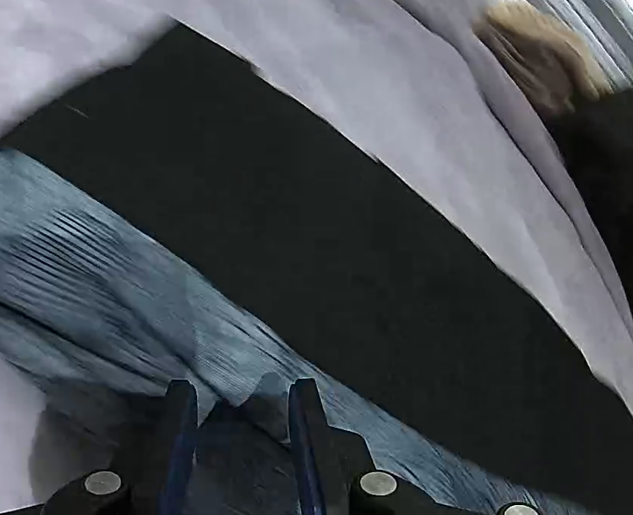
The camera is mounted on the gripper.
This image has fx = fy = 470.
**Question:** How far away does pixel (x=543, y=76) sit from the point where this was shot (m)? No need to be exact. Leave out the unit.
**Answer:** 0.58

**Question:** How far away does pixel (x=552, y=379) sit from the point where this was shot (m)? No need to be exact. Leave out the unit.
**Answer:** 0.27

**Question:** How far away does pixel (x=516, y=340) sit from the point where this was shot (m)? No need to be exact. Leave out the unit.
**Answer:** 0.25

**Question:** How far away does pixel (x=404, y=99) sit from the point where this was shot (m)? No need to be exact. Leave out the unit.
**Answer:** 0.33

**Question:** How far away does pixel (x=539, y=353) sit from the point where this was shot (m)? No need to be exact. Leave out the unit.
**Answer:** 0.27

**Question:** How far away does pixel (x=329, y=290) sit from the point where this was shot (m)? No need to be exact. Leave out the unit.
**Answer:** 0.17

